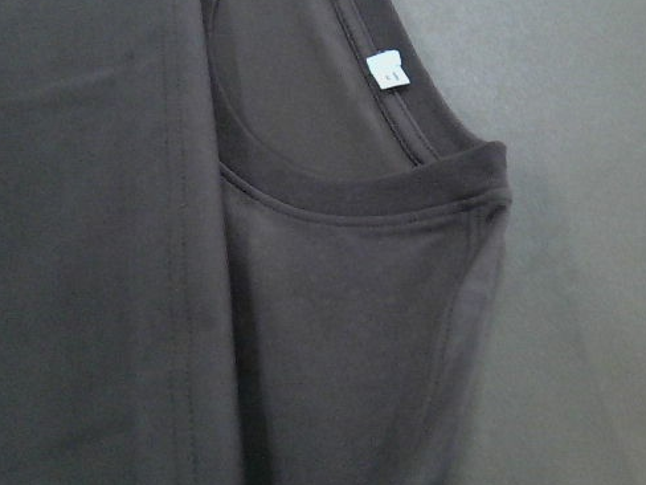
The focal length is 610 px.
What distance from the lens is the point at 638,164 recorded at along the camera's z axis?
22.3cm

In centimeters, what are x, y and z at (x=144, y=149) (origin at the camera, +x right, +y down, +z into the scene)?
(-7.5, -3.9, 25.8)

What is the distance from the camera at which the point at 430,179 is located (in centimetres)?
22.3

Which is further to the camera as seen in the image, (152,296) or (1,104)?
(1,104)

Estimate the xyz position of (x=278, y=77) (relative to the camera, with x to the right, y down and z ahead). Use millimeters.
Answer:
(-19, -71, 264)

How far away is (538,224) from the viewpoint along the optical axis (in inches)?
8.65

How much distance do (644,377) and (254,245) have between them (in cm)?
14.2

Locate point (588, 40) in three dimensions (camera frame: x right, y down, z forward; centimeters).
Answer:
(10.8, -8.2, 24.5)

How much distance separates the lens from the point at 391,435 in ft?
0.659

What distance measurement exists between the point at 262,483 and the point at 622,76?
0.666 ft

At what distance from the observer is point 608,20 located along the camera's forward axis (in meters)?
0.247

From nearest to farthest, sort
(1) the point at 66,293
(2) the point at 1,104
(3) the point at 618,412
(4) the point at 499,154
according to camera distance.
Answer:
(3) the point at 618,412 → (4) the point at 499,154 → (1) the point at 66,293 → (2) the point at 1,104

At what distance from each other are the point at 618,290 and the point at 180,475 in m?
0.160

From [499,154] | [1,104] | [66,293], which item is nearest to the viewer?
[499,154]

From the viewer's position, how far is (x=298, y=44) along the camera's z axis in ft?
0.873

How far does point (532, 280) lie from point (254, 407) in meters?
0.107

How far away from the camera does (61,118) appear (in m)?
0.276

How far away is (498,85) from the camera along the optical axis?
24.4cm

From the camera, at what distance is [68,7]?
0.299 meters

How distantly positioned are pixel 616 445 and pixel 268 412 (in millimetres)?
113

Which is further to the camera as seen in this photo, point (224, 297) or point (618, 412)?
point (224, 297)

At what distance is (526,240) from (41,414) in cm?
18.9
